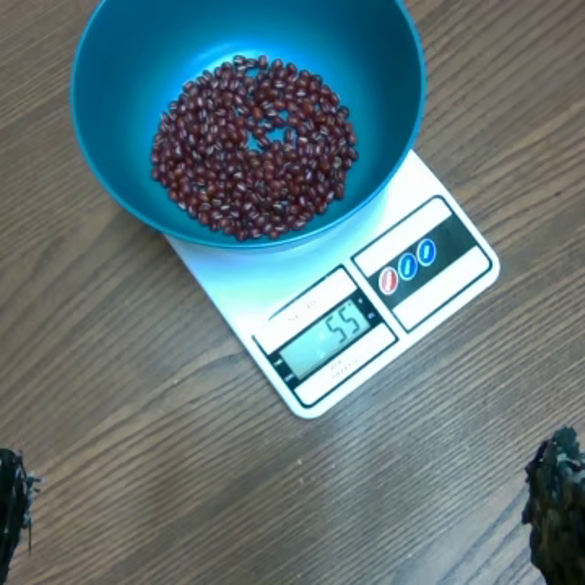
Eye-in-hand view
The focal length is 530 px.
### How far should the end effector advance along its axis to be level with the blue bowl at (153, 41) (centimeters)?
About 24.9 centimeters

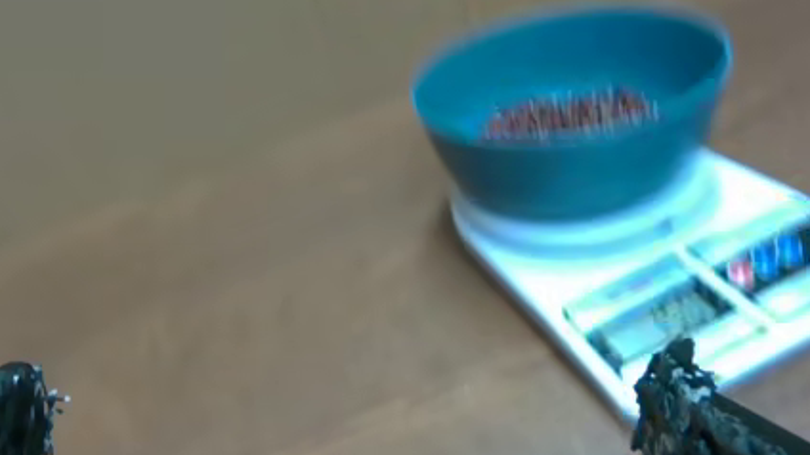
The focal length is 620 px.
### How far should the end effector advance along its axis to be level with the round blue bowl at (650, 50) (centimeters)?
About 30.6 centimeters

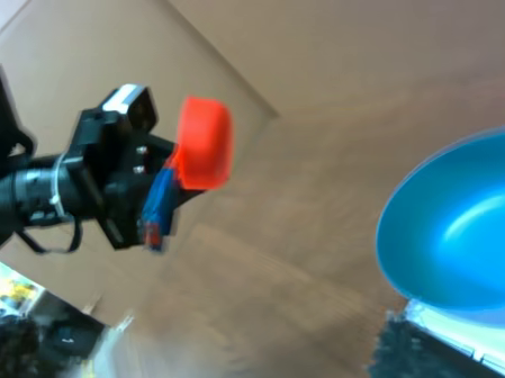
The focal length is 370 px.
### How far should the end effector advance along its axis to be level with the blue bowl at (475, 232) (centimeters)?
About 22.6 centimeters

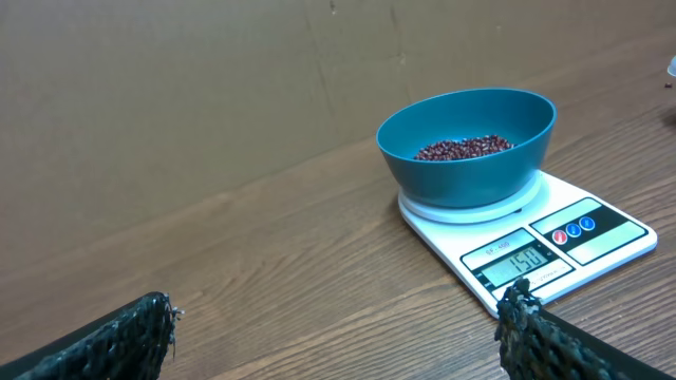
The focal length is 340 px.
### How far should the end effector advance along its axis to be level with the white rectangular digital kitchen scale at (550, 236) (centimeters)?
About 17.4 centimeters

